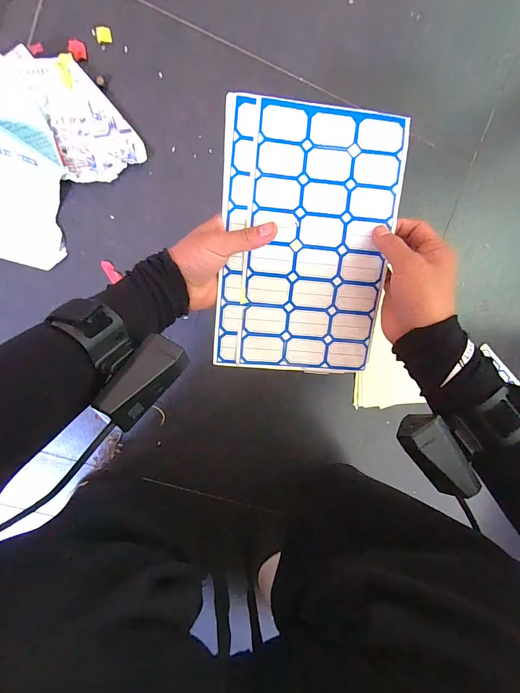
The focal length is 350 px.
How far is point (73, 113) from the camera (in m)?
0.405
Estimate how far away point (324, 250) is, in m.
0.311
